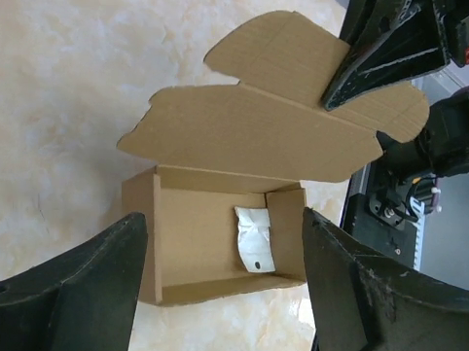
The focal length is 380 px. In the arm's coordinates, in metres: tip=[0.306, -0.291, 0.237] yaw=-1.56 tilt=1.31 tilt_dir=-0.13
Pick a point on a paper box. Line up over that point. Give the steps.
Paper box: pixel (231, 146)
Where the gripper would land: (111, 282)
Offset right in the image ≈ 0.043 m
Offset up in the image ≈ 0.077 m
Image right, in the arm's axes = (cos(yaw), sin(yaw)) = (cos(-1.56), sin(-1.56)) = (0.011, -1.000)
Image up, in the arm's axes = (-sin(yaw), cos(yaw)) = (1.000, 0.011)
Move = offset right × image right + offset up × image up = 0.043 × (0.011, -1.000) + 0.077 × (1.000, 0.011) = (0.077, -0.042) m
New position = tip + move = (0.306, -0.291) + (0.077, -0.042) = (0.383, -0.333) m
Length of the move = √(0.077² + (-0.042)²) = 0.088 m
Lined up before moving (within 0.02 m)? 0.088 ≥ 0.02, so no
